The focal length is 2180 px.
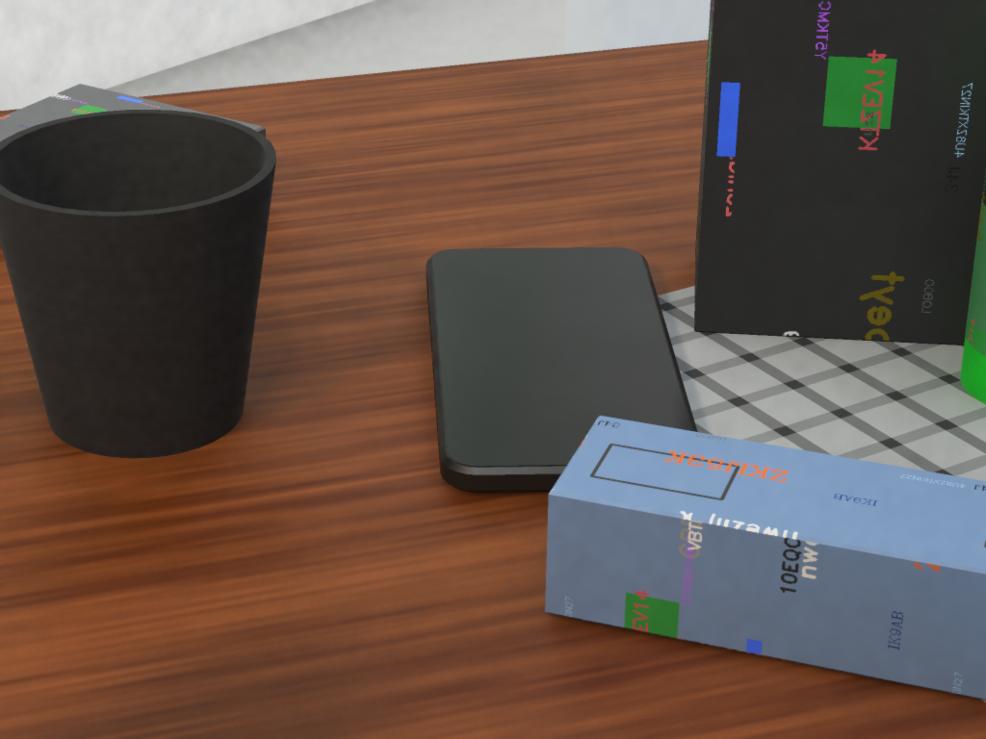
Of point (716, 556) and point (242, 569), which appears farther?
point (242, 569)

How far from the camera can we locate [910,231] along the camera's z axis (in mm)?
674

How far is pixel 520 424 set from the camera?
62.2 centimetres

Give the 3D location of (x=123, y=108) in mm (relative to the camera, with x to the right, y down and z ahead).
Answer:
(-135, -95, 794)

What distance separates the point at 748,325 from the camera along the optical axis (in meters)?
0.694

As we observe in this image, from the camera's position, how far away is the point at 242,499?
0.600m

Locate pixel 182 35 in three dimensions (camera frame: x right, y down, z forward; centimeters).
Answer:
(-54.1, -58.3, 379.4)

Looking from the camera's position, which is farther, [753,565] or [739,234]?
[739,234]

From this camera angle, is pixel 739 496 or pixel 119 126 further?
pixel 119 126

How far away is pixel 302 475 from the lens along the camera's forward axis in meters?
0.613

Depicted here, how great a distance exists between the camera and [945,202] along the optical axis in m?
0.669

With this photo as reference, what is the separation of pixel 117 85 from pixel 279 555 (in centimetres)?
323.4

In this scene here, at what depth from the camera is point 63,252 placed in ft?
1.912

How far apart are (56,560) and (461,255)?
20.9cm

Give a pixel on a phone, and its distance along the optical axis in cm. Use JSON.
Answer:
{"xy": [543, 359], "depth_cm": 66.0}

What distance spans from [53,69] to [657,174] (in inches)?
114.48

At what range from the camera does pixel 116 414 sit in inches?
24.08

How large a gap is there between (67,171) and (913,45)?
0.831 feet
